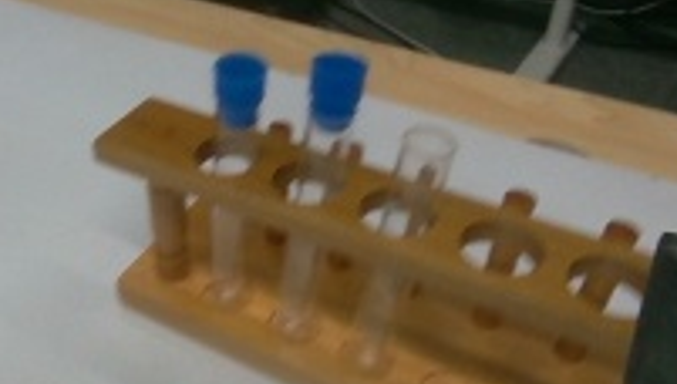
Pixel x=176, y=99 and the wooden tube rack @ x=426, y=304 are 20.9 centimeters apart.
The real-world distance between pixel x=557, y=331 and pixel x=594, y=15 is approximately 186.1 centimeters.
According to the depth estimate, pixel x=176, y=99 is 42.5 centimeters from the camera.
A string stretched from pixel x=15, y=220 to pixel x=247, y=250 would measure 12.1 centimeters.
